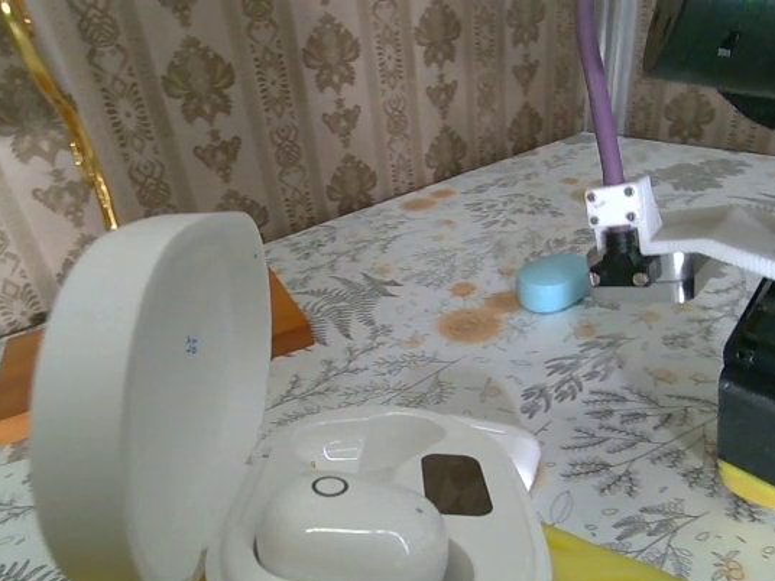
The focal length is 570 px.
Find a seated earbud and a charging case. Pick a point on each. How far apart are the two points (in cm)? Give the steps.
Seated earbud: pixel (357, 535), depth: about 5.7 cm
Charging case: pixel (145, 513), depth: about 5.3 cm
Difference in the image plane: about 2.0 cm
Depth difference = 5.7 - 5.3 = 0.4 cm
Total distance = sqrt(difference in the image plane^2 + depth difference^2) = sqrt(2.0^2 + 0.4^2) = 2.0 cm
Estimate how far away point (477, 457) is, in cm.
8.2
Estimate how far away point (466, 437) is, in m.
0.088
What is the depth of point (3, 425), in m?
0.343
